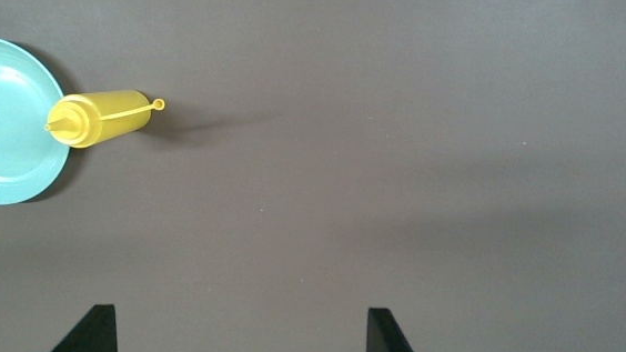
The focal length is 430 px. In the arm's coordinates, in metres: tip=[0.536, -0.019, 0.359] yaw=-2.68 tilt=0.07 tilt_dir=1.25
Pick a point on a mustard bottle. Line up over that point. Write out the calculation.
Mustard bottle: pixel (99, 119)
Going straight down, the gripper lands at: (276, 160)
Gap right in the picture ≈ -0.154 m
Gap up in the picture ≈ 0.061 m
Picture right, in the arm's axes = (cos(yaw), sin(yaw)) = (cos(-2.68), sin(-2.68)) = (-0.895, -0.445)
Picture up, in the arm's axes = (-sin(yaw), cos(yaw)) = (0.445, -0.895)
Move = gap right · picture right + gap up · picture up = -0.154 · (-0.895, -0.445) + 0.061 · (0.445, -0.895) = (0.165, 0.014) m
Target = tip + move = (0.536, -0.019) + (0.165, 0.014) = (0.701, -0.005) m
Length of the move = √(0.165² + 0.014²) = 0.166 m
Already lined up (within 0.02 m)? 0.166 ≥ 0.02, so no
